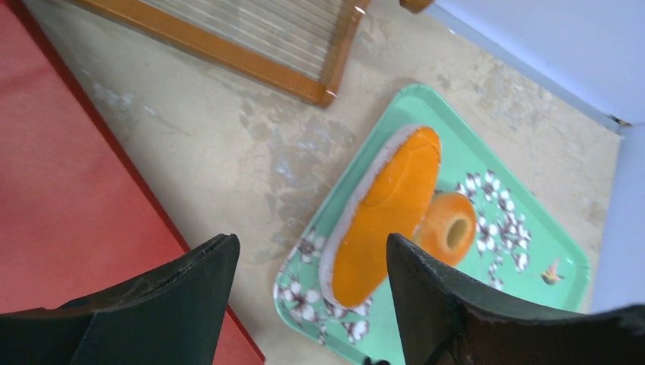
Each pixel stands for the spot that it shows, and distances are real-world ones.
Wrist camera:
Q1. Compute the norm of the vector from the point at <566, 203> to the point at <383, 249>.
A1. Around 377 mm.

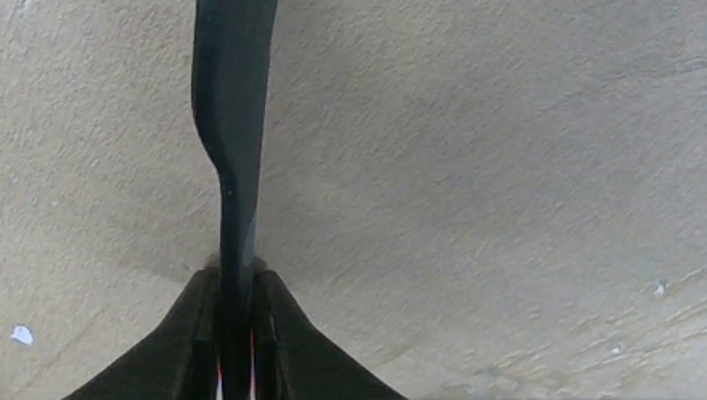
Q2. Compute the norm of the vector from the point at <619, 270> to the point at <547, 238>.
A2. Around 20 mm.

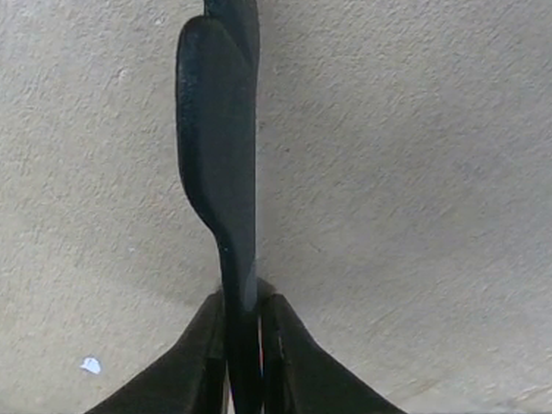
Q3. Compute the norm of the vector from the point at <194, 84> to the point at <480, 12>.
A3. Around 52 mm.

